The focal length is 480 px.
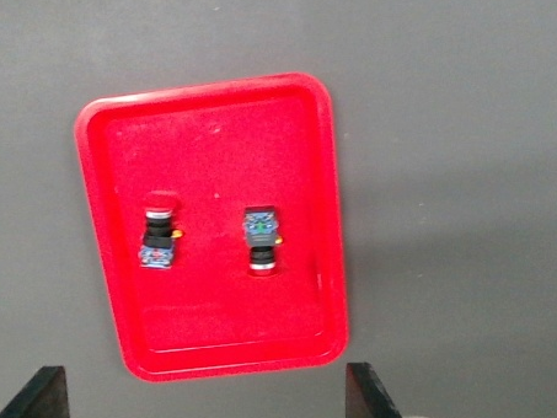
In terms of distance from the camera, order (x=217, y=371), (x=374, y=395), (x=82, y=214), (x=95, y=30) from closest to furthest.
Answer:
(x=374, y=395) → (x=95, y=30) → (x=82, y=214) → (x=217, y=371)

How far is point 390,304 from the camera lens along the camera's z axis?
0.58 meters

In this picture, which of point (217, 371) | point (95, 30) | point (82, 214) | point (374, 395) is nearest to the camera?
point (374, 395)

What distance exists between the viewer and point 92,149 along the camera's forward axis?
19.33 inches

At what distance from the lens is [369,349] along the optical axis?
595 millimetres

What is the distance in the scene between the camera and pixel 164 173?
0.52 m

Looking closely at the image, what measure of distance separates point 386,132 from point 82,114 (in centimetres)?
32.3

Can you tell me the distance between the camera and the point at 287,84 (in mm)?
491

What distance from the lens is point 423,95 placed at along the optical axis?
523mm

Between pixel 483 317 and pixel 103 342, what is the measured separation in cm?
46.5

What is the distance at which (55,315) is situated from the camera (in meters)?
0.56

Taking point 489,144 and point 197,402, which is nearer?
point 489,144

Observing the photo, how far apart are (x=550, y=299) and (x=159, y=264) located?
466mm

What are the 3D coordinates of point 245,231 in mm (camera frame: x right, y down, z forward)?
(-37, 25, 520)

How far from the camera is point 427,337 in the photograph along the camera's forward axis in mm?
596

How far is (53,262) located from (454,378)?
0.51m

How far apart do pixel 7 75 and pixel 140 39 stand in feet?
0.49

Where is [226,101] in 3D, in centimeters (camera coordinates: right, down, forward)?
(-5.5, -11.4, 50.4)

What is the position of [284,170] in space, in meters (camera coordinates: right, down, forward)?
(0.006, -0.043, 0.531)

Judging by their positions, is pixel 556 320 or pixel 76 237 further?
pixel 556 320

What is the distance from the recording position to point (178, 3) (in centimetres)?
48.3

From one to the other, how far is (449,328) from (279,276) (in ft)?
0.72

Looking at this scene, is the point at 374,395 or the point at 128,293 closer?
the point at 374,395
